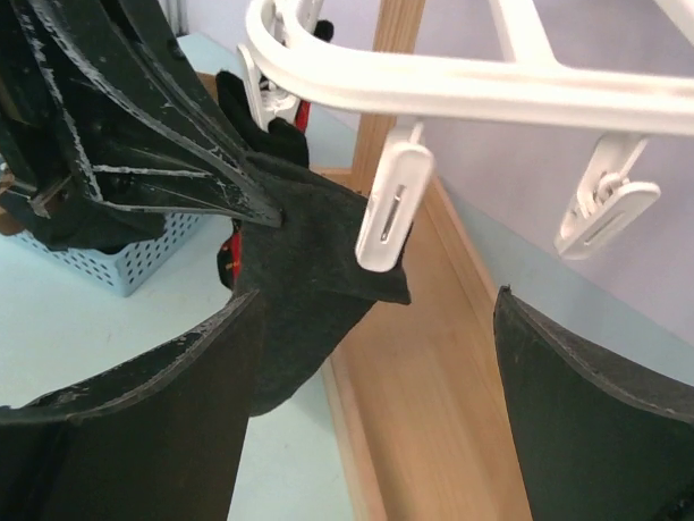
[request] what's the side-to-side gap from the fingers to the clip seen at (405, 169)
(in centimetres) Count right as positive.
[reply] +0.9
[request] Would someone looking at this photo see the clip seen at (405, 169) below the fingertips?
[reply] no
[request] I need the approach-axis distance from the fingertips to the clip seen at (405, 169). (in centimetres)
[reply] 4.4
